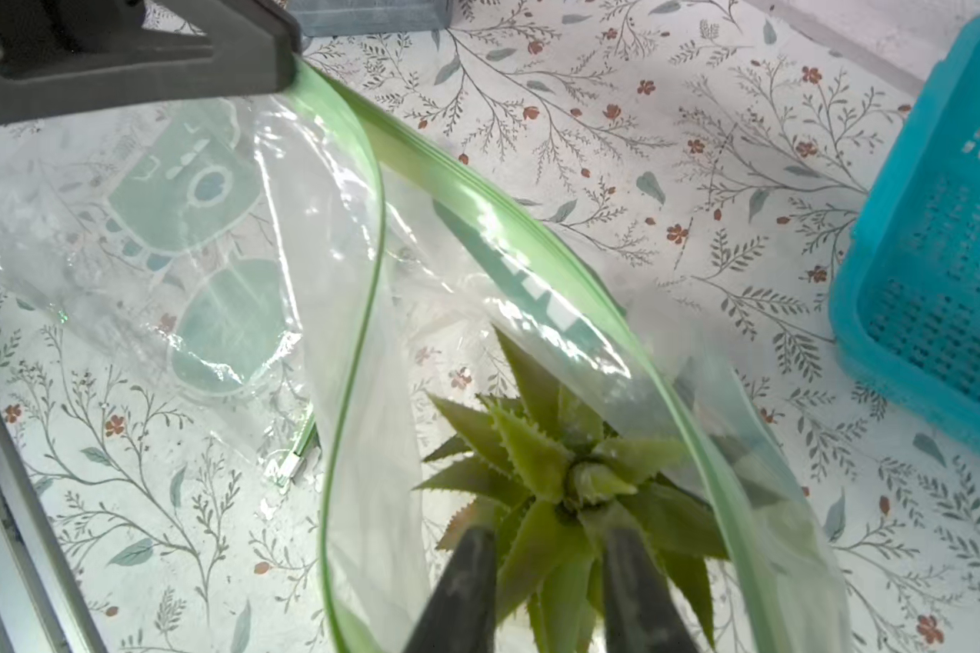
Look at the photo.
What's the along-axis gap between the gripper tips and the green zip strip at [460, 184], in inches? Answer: 2.9
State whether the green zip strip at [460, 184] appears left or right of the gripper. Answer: left
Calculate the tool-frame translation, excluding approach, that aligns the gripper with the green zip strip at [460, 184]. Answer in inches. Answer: left 1.0; up 1.7
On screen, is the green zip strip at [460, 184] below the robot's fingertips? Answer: no
